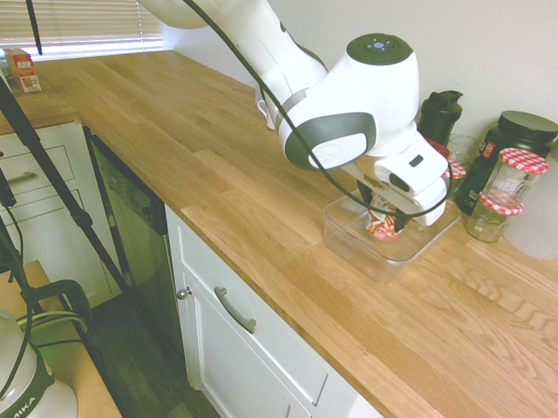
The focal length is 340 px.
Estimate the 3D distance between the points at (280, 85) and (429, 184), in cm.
22.7
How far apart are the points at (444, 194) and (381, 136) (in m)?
0.13
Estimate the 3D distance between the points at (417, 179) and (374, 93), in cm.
13.3
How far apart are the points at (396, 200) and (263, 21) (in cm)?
31.0
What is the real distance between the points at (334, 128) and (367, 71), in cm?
6.5
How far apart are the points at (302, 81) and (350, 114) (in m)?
0.08
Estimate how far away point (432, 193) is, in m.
0.45
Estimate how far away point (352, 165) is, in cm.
56.5
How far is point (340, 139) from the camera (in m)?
0.38
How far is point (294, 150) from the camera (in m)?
0.40
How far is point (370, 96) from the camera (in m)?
0.37
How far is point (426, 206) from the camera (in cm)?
45.6
